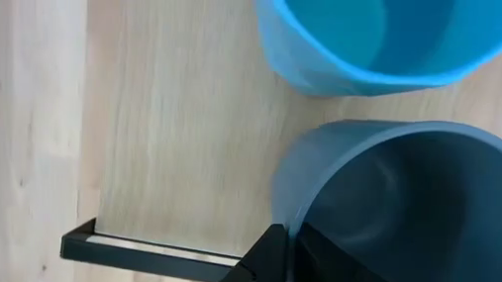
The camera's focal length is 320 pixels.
The TCP must translate sideways to align with the grey-blue mug at (422, 194), by 0.069 meters right.
Measured at the fingertips, my distance to the light blue handled mug at (350, 47) is 0.120 meters.
Looking down the gripper's axis, the fingertips are behind the grey-blue mug at (422, 194) by 0.048 meters.
